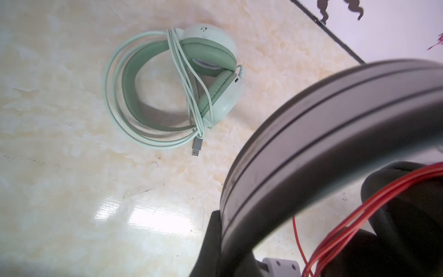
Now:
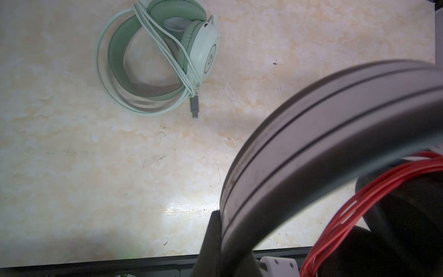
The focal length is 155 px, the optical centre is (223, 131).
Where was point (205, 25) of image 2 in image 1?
[236, 80]
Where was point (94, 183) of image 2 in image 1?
[57, 205]
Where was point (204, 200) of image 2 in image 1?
[180, 246]
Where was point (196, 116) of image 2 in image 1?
[196, 154]
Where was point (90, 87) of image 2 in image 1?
[88, 93]
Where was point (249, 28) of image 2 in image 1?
[267, 81]
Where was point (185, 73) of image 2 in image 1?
[202, 117]
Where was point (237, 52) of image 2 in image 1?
[251, 101]
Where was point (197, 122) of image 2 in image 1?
[195, 161]
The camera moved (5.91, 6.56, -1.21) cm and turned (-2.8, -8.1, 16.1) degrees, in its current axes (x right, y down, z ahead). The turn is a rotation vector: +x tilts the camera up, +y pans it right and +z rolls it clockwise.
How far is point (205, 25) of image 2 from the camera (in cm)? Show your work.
Match in image 1: (236, 80)
Lens distortion: small, but non-square pixels can throw off triangulation
Depth by eye ≈ 24.8 cm
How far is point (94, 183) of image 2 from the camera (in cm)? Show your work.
Match in image 1: (57, 205)
Lens distortion: small, but non-square pixels can throw off triangulation
Depth by eye ≈ 28.9 cm
